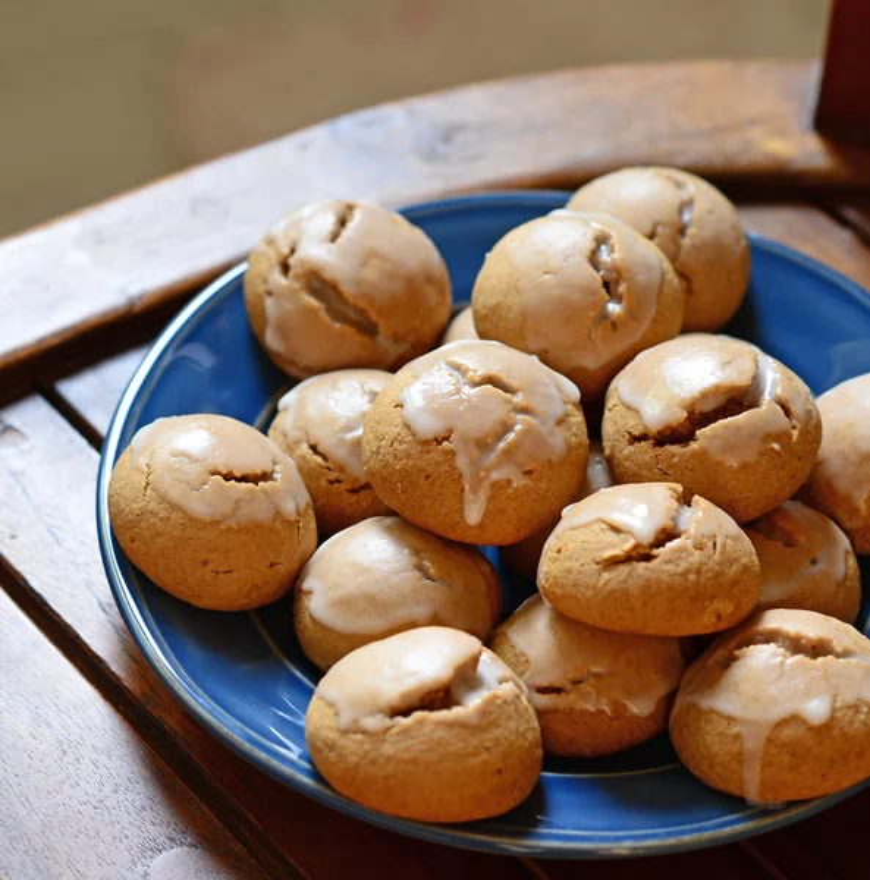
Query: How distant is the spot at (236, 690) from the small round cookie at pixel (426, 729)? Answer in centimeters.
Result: 5.7 centimeters
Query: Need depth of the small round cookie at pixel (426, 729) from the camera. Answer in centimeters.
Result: Estimated at 37.5 centimeters.
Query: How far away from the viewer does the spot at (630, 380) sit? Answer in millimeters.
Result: Around 436 millimeters.
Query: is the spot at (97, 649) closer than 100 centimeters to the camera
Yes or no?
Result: yes
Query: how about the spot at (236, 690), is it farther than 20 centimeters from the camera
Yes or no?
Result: yes
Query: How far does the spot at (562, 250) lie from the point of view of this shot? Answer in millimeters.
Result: Its depth is about 453 millimeters.
